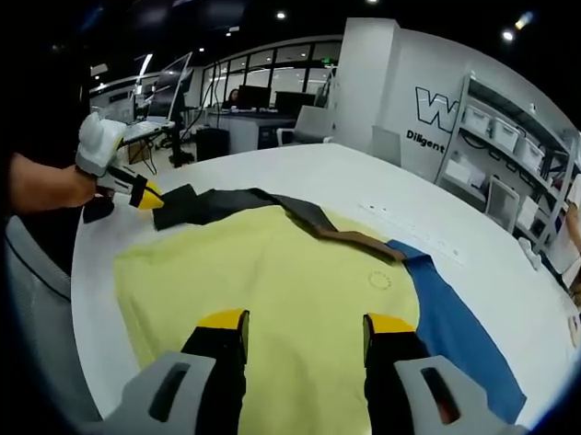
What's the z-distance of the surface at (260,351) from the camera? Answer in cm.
14.4
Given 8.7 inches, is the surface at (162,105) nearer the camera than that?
Nope.
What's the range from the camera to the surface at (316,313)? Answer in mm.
187
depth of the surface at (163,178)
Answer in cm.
42.8
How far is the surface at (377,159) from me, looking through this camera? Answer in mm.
889
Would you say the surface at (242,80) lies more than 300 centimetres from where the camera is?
Yep.
